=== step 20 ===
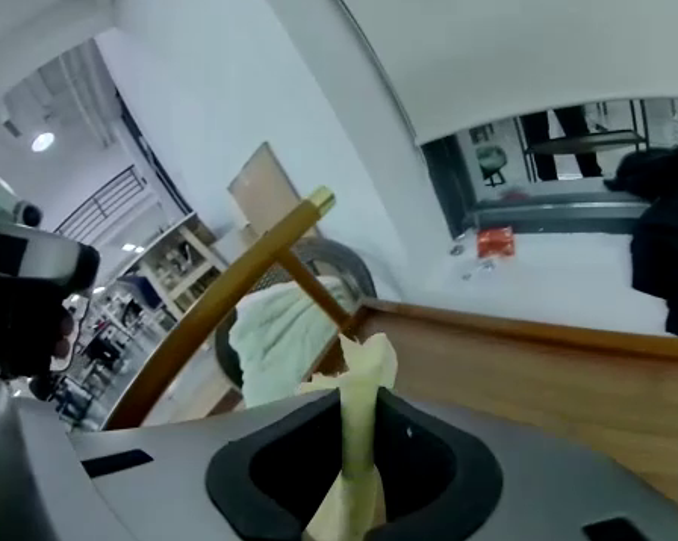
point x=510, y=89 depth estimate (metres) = 0.329
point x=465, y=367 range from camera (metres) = 0.149
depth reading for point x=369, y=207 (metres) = 0.577
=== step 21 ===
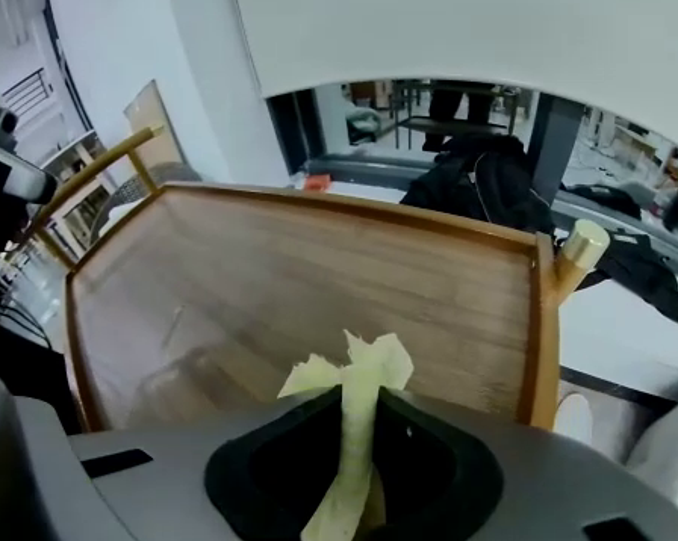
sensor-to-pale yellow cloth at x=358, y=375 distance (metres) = 0.105
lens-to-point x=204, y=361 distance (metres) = 0.150
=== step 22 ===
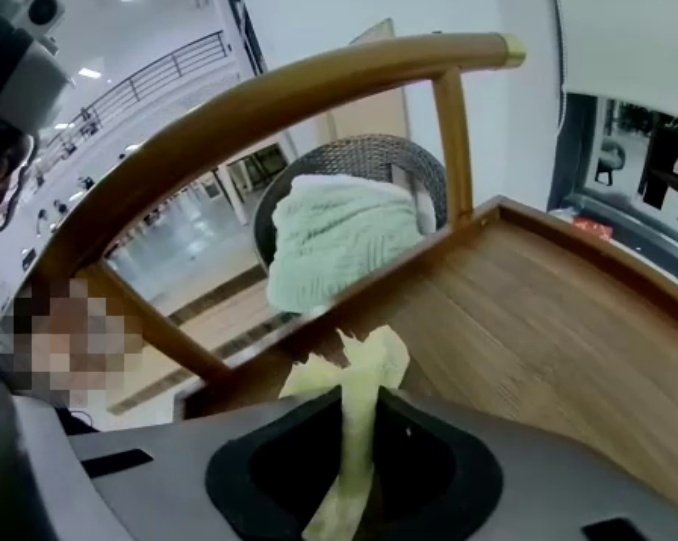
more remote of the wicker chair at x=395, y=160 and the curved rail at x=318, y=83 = wicker chair
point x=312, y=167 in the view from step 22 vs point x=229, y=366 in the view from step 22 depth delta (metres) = 0.550
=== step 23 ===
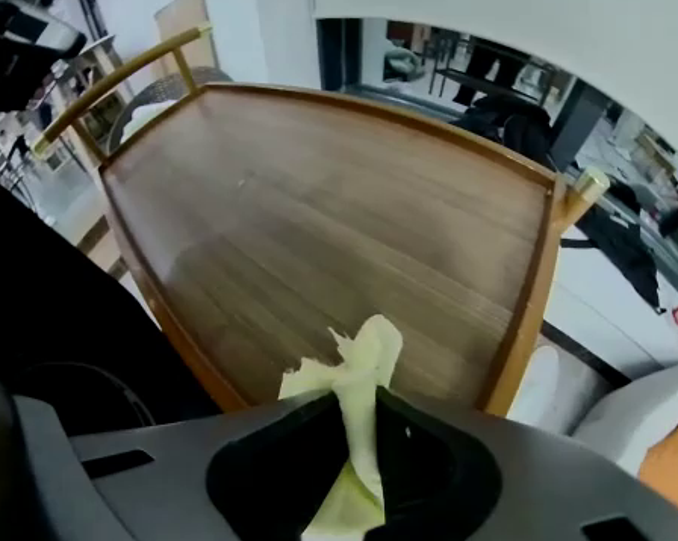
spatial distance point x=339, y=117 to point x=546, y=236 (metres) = 0.263
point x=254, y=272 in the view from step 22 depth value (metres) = 1.218
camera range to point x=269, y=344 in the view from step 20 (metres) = 0.586
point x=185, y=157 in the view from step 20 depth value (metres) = 1.379
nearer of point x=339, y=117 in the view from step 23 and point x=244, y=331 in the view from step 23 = point x=244, y=331 in the view from step 23
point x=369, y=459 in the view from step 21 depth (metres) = 0.090
